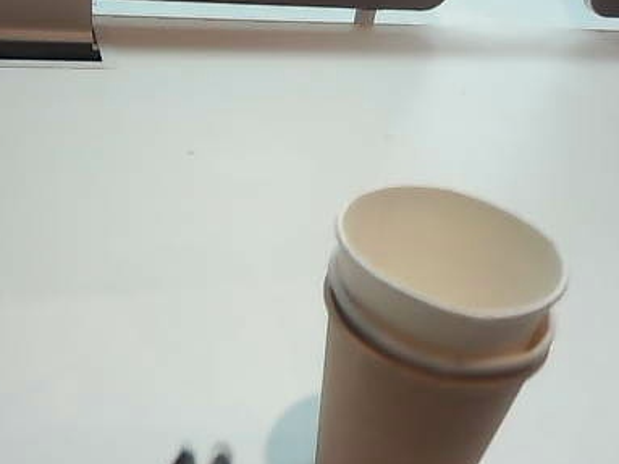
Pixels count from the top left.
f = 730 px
(1) What's the z-distance of the surface at x=450, y=2 from the camera?
Solution: around 39.5 inches
(2) How far apart are the surface at x=251, y=238 and the surface at x=117, y=20 in real space, point to point?
Solution: around 16.5 inches
(3) How far is the surface at x=503, y=232 from me, looking through this camera?
Solution: around 10.2 inches
(4) Guess how far the surface at x=584, y=341 is from the lens.
Solution: around 15.7 inches
(5) I wonder if the surface at x=117, y=20 is further away from the camera than the surface at x=597, y=283.
Solution: yes
